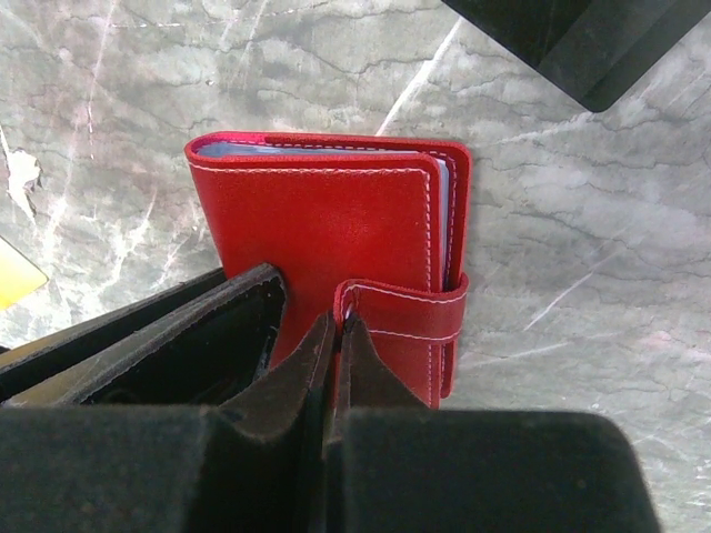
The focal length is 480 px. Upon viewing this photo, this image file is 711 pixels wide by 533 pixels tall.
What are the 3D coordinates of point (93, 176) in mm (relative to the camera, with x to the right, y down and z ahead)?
(-90, -31, 166)

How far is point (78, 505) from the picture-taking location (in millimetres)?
29

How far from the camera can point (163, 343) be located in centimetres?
12.0

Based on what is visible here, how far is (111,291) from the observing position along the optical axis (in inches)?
8.09

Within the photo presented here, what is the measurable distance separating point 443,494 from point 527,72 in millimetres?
109

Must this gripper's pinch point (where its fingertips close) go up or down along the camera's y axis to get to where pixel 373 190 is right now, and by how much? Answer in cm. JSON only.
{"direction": "up", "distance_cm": 3.8}

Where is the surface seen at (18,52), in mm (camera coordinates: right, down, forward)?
(-100, -63, 142)

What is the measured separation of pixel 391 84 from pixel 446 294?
0.061 metres

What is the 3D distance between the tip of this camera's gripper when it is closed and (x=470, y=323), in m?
0.049

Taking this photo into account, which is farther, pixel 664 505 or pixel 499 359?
pixel 664 505

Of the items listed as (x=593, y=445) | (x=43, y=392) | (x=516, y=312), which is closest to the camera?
(x=593, y=445)

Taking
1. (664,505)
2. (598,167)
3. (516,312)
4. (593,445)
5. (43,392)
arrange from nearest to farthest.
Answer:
(593,445) → (43,392) → (598,167) → (516,312) → (664,505)

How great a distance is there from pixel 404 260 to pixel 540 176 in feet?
0.143

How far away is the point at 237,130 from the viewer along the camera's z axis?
14.1 cm

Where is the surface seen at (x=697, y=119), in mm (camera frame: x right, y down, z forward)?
(80, -34, 110)

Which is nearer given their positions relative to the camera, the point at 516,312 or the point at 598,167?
the point at 598,167

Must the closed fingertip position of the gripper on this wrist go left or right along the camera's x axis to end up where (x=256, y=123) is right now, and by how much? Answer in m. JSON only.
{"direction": "left", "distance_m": 0.024}

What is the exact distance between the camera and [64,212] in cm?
18.1

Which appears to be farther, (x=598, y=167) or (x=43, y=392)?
(x=598, y=167)

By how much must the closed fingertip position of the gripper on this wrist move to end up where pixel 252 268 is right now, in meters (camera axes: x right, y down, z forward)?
(-0.028, -0.017, 0.002)

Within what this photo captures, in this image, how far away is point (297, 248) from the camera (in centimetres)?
14.7

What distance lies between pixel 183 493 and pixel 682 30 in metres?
0.119

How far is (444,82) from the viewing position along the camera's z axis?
0.390 feet

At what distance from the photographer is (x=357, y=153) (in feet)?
0.431

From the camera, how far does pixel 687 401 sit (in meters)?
0.168

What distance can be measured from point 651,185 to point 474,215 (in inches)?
1.80
